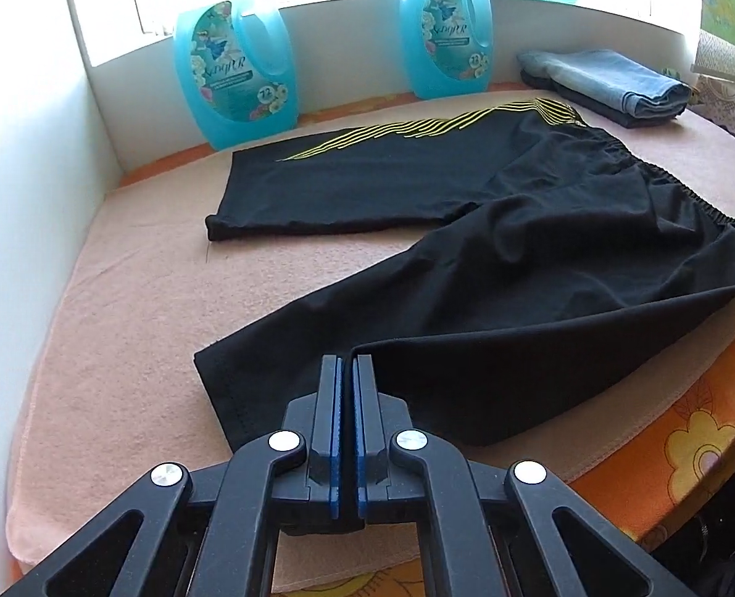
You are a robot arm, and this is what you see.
Question: Compare the depth of point (503, 378) and point (186, 364); which is closer to the camera?
Answer: point (503, 378)

Question: Camera-to-point (310, 208) range, in inches?
Answer: 12.3

Question: Which of the two, point (100, 150) or point (637, 491), is further from the camera?
Answer: point (100, 150)

Question: what depth is point (104, 276) at
Measure in inches.
Answer: 11.4

Question: Along the viewing direction, how far away is point (152, 396), in inches?
Answer: 7.9

